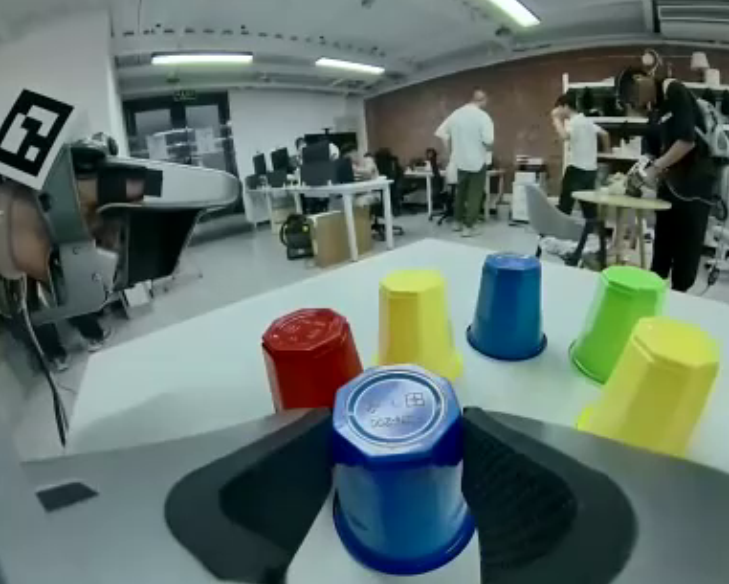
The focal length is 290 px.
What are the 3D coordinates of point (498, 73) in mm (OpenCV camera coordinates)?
(2078, -3481, 3583)

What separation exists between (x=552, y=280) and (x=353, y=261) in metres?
2.662

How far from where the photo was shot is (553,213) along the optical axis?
1.271m

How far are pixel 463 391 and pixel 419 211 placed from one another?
17.657 ft

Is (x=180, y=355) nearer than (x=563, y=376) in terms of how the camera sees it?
No

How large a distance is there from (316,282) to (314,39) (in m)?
4.702

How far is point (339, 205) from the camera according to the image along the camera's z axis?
3559mm

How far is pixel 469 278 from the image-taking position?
391mm

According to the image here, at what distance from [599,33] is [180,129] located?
6739 millimetres

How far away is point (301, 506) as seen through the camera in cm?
7.8

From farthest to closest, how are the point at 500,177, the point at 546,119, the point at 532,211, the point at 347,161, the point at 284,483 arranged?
1. the point at 500,177
2. the point at 546,119
3. the point at 347,161
4. the point at 532,211
5. the point at 284,483

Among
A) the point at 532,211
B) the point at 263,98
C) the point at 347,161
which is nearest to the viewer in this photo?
the point at 532,211

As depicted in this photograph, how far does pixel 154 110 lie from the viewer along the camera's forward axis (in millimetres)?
3932

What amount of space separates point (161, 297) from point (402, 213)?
158.23 inches

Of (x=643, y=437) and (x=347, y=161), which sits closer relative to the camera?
(x=643, y=437)

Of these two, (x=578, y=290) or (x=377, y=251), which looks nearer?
(x=578, y=290)

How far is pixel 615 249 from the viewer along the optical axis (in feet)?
4.083

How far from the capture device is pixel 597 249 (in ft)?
4.139

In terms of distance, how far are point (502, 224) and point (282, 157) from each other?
324.9 cm

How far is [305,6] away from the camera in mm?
2435

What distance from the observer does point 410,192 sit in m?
5.309

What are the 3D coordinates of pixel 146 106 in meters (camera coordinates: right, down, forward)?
(-3.842, -3.072, 3.834)

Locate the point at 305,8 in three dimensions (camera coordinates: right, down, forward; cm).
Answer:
(-78.6, -326.3, 248.9)
